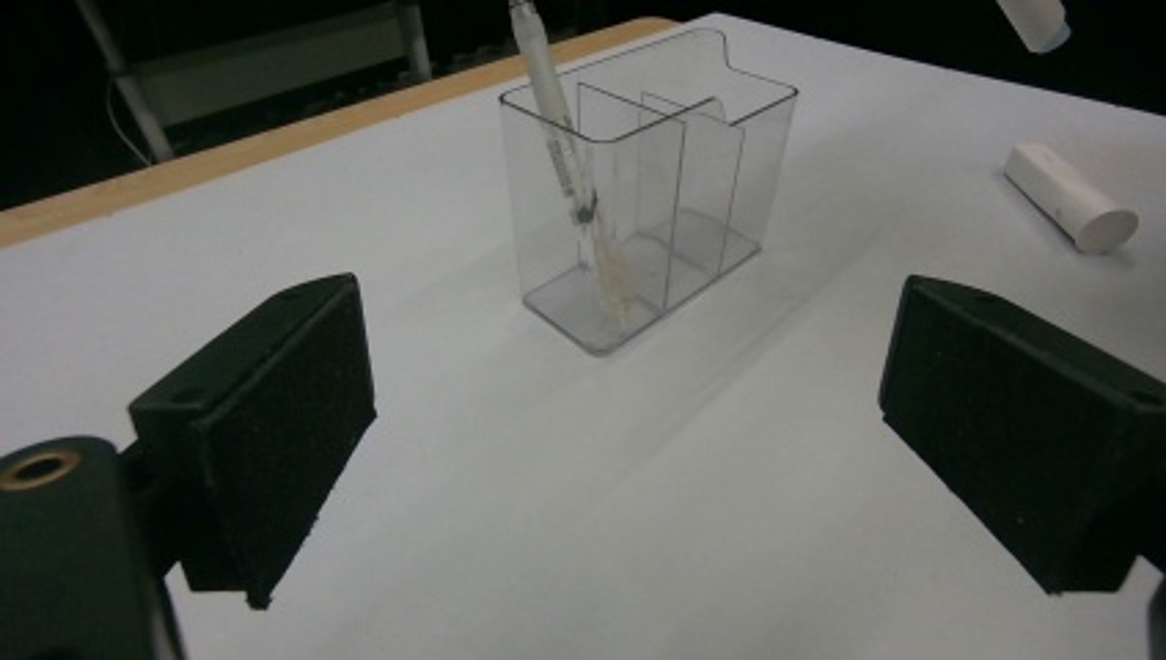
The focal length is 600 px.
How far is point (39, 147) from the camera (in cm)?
141.5
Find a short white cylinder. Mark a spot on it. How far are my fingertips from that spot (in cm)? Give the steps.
Where the fingertips would meet: pixel (636, 340), depth ≈ 11.2 cm
Short white cylinder: pixel (1073, 199), depth ≈ 32.1 cm
Forward = object depth − fingertip depth = 32.1 − 11.2 = 20.9 cm
Right of the fingertips ≈ 25.6 cm
Down from the fingertips ≈ -7.3 cm
Straight-line distance = √(forward² + right² + down²) = √(20.9² + 25.6² + (-7.3)²) = 33.8 cm
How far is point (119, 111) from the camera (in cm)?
144.9
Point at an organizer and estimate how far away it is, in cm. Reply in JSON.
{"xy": [688, 166], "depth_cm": 23.6}
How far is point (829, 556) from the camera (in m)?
0.20
